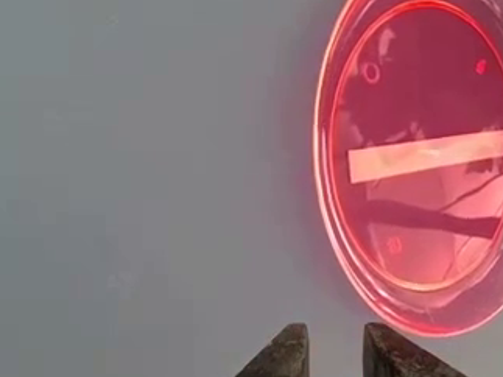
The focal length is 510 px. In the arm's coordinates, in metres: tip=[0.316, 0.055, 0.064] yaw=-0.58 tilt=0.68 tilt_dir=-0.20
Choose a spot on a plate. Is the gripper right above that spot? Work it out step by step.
Plate: at (441, 155)
Spot straight below the gripper: (204, 301)
Gap right in the picture ≈ 0.110 m
Gap up in the picture ≈ 0.052 m
Picture right, in the arm's axes = (cos(yaw), sin(yaw)) = (cos(-0.58), sin(-0.58)) = (0.836, -0.548)
Picture up, in the arm's axes = (-sin(yaw), cos(yaw)) = (0.548, 0.836)
Move = gap right · picture right + gap up · picture up = 0.110 · (0.836, -0.548) + 0.052 · (0.548, 0.836) = (0.120, -0.017) m
Goal = tip + move = (0.316, 0.055) + (0.120, -0.017) = (0.436, 0.038) m
Distance to move = √(0.120² + (-0.017)²) = 0.121 m
Lined up (within 0.02 m)? 0.121 ≥ 0.02, so no
